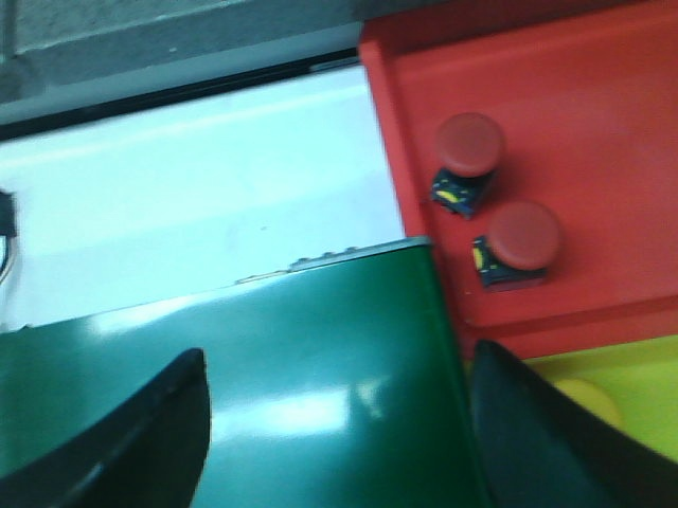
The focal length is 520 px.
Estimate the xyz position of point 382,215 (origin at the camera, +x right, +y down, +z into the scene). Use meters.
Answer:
(0.033, -0.018, 0.364)

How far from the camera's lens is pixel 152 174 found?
0.398m

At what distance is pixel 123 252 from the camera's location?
1.248 feet

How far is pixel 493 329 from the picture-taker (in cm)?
32.3

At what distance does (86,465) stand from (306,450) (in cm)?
20.5

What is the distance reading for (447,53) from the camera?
392 millimetres

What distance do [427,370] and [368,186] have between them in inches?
5.98

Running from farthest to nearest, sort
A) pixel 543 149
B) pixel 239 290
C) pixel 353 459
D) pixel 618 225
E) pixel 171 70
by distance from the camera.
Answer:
pixel 171 70 → pixel 543 149 → pixel 618 225 → pixel 239 290 → pixel 353 459

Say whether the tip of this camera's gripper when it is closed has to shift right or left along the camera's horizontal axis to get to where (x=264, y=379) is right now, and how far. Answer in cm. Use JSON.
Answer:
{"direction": "left", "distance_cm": 4.0}

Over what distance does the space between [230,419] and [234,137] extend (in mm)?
216

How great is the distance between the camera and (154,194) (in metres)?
0.392

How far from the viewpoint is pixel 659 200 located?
1.111ft

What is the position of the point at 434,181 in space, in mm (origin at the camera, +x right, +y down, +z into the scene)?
(62, -37, 324)

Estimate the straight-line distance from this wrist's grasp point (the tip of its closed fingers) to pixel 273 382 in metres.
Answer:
0.165

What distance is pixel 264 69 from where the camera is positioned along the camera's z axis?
0.408 metres

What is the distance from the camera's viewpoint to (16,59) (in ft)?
1.085

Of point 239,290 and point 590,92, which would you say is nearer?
point 239,290

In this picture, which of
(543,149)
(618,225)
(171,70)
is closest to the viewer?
(618,225)

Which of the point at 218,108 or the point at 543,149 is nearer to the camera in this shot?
the point at 543,149

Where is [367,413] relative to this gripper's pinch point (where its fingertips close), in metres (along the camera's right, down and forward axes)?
(0.013, 0.054, 0.145)

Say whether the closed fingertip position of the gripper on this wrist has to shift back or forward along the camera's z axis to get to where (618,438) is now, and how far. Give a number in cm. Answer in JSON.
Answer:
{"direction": "back", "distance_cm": 4.1}

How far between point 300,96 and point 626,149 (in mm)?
233

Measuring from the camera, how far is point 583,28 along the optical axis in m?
0.383

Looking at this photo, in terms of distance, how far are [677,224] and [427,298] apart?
0.182m

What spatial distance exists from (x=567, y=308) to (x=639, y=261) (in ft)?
0.178

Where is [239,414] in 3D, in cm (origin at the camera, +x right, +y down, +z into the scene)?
(-4.9, 8.9, 27.0)
